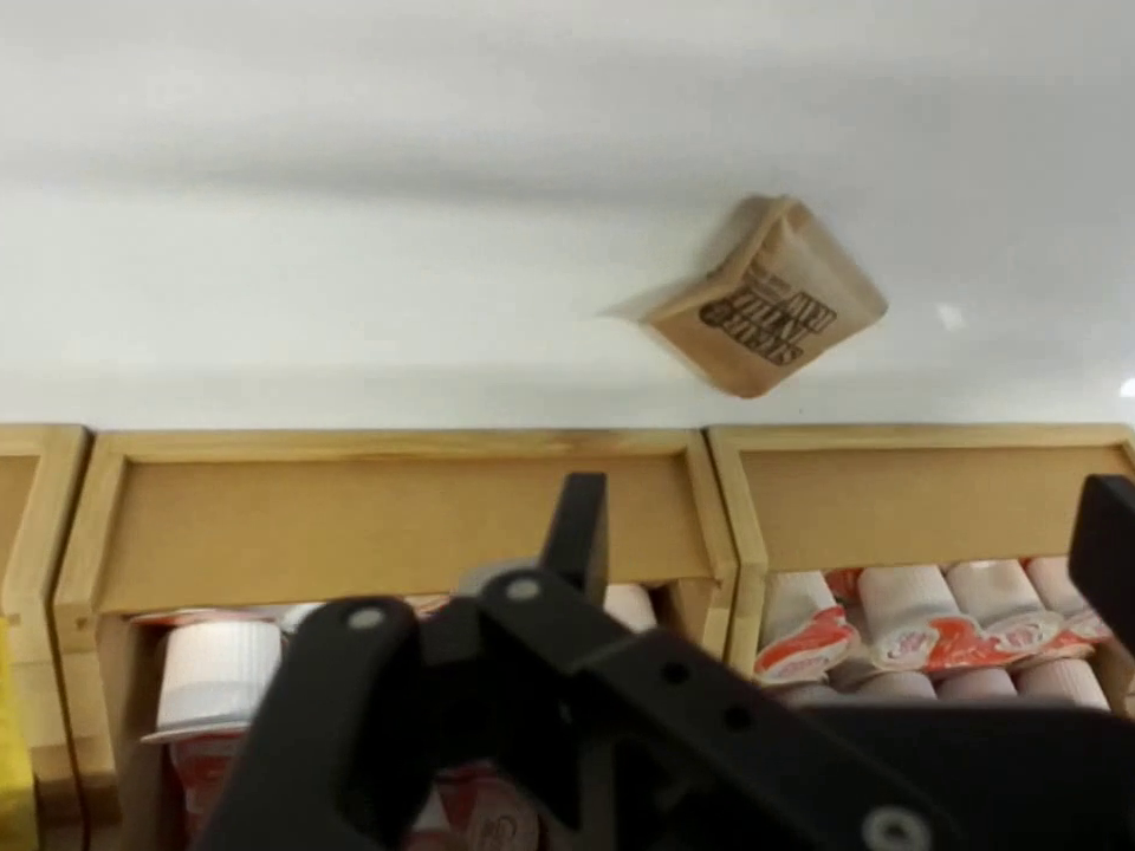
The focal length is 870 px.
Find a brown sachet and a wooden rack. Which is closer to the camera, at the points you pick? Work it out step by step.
Brown sachet: at (772, 310), depth ≈ 22.1 cm
Wooden rack: at (927, 510), depth ≈ 27.3 cm
Comparison: 22.1 < 27.3
Answer: brown sachet
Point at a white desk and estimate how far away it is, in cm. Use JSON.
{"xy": [300, 272], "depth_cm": 19.7}
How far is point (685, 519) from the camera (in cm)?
24.9
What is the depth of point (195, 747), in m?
0.25
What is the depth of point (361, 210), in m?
0.19
